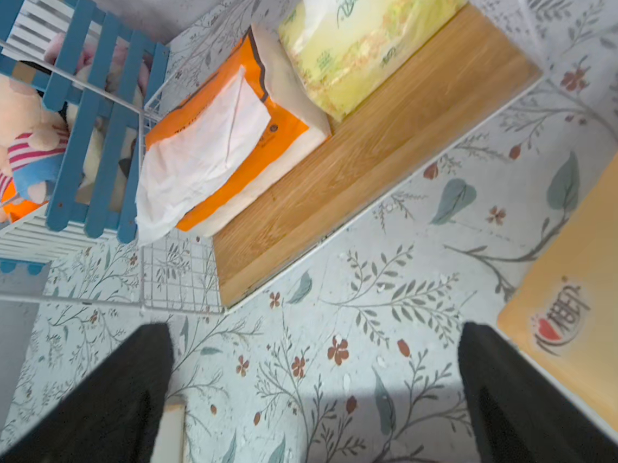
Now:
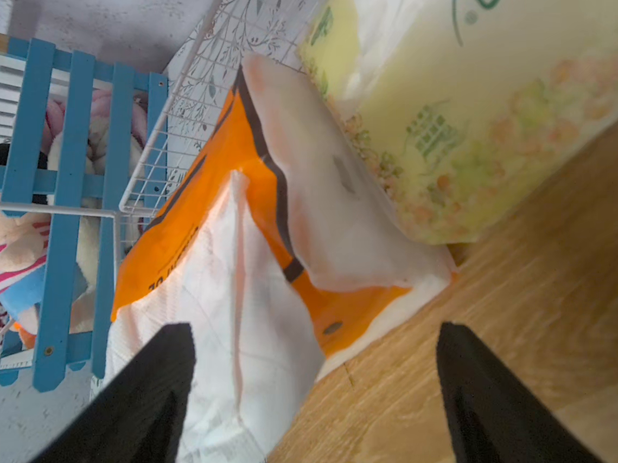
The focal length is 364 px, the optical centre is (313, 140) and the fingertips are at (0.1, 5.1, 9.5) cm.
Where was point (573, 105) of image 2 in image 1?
[367, 52]
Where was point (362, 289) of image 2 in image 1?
[288, 112]
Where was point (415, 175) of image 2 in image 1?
[316, 77]
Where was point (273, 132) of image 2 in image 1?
[262, 52]
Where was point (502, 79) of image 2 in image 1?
[348, 41]
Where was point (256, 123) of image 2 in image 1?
[255, 48]
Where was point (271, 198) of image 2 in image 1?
[258, 76]
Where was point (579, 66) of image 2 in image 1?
[368, 38]
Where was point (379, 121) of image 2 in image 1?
[306, 56]
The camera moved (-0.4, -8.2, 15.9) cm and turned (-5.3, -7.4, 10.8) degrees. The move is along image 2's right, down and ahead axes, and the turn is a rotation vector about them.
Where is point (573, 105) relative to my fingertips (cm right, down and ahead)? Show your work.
In image 1: (367, 52)
Lens distortion: small
Corrected for the turn = (367, 52) rotated by (5.3, 7.4, -10.8) degrees = (396, -1)
Disparity in x = 396 − 573 = -177 px
Pixels from centre = 396 − 313 = 83 px
Depth = (focal length × move right − pixels from centre × move ahead) ÷ disparity = (364 × (-0.4) − 83 × 15.9) ÷ (-177) = (-145.6 − 1319.7) ÷ (-177) = -1465.3 ÷ (-177) = 8.3 cm
Right of the camera = (x − centre x) × depth ÷ focal length = (573 − 313) × 8.3 ÷ 364 = 5.9 cm
Down from the camera = (y − centre y) × depth ÷ focal length = (105 − 140) × 8.3 ÷ 364 = -0.8 cm
Offset = (right, down, depth) − fingertips = (5.9, -0.8, 8.3) − (0.1, 5.1, 9.5) = (5.8, -5.9, -1.2) cm
Would closing now pinch that exact spot? no
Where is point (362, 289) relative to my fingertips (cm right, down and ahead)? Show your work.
In image 1: (288, 112)
Lens distortion: small
Corrected for the turn = (288, 112) rotated by (5.3, 7.4, -10.8) degrees = (327, 79)
Disparity in y = 79 − 289 = -210 px
Pixels from centre = 79 − 140 = -61 px
Depth = (focal length × move down − pixels from centre × move ahead) ÷ disparity = (364 × (-8.2) − (-61) × 15.9) ÷ (-210) = (-2984.8 − (-969.9)) ÷ (-210) = -2014.9 ÷ (-210) = 9.6 cm
Right of the camera ≈ 1.3 cm
Down from the camera ≈ 3.7 cm
Offset = (right, down, depth) − fingertips = (1.3, 3.7, 9.6) − (0.1, 5.1, 9.5) = (1.2, -1.4, 0.1) cm
Would closing now pinch that exact spot? maybe
